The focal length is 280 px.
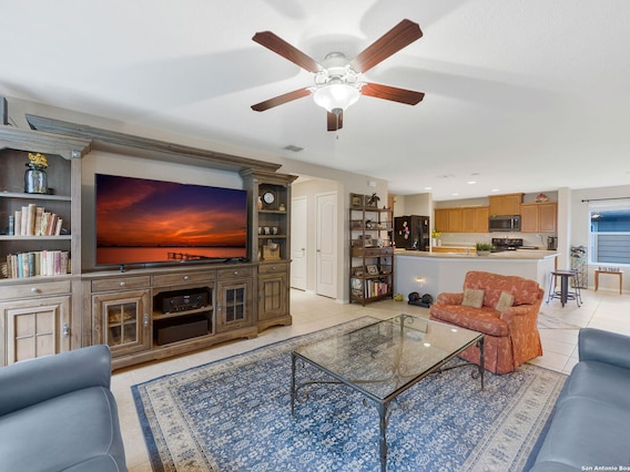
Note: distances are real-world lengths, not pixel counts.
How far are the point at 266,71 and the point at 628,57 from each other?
2.30 m

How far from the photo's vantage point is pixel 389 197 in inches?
300

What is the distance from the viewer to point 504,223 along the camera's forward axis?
7331mm

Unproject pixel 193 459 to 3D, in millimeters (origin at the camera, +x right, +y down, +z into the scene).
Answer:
(-699, 1293, 1656)

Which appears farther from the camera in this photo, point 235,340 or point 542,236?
point 542,236

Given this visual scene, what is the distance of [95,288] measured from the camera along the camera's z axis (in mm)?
2563

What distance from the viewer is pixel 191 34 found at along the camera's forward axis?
165 cm

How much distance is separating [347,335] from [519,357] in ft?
5.50

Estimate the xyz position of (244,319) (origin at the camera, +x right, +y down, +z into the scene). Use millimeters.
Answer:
(-854, 1024, 3484)

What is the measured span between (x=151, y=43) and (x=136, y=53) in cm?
18

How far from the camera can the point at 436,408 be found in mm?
2075

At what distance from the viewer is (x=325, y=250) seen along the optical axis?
568cm

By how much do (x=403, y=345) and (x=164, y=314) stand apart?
238cm

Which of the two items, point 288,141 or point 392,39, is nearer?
point 392,39

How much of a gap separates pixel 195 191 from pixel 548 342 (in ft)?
14.9

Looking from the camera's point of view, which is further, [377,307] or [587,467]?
[377,307]

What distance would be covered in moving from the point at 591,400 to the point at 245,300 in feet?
10.1

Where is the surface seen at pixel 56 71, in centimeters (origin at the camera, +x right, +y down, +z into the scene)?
(-183, -117, 206)

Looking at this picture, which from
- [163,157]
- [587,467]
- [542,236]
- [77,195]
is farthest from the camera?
[542,236]

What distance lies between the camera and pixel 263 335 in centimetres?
365

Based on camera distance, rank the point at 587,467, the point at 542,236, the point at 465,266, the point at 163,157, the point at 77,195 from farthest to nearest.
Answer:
the point at 542,236 → the point at 465,266 → the point at 163,157 → the point at 77,195 → the point at 587,467

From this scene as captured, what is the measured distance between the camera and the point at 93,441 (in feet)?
3.80

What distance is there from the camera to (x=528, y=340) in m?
2.74
